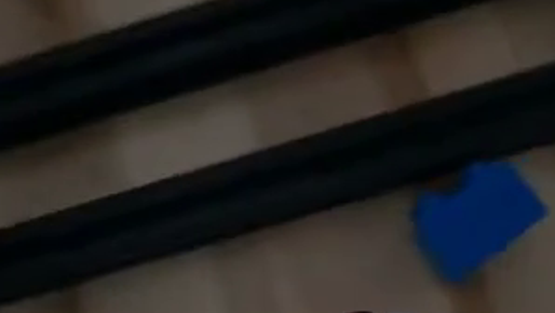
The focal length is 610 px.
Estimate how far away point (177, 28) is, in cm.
19.2
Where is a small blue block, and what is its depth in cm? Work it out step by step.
Pixel: (470, 222)
Edges: (423, 252), (521, 179)
Apparent size = sqrt((521 - 423)^2 + (252 - 179)^2) = 122 px
True size ≈ 3.6 cm
Distance from the camera = focal length * true size / apparent size = 610 * 3.6 / 122 = 18.0 cm
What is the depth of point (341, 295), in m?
0.19
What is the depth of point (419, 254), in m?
0.20
